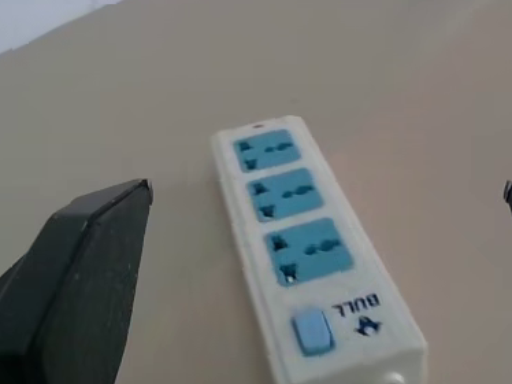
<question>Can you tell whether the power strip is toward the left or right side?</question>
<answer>right</answer>
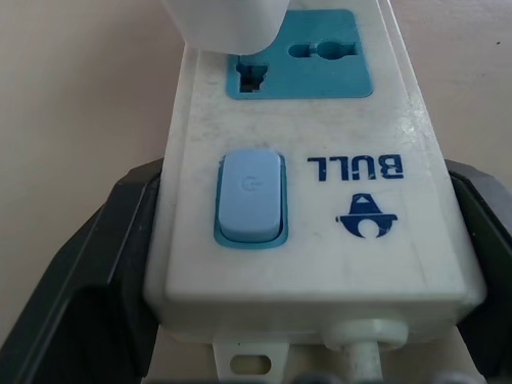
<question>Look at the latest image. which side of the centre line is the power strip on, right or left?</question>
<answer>right</answer>
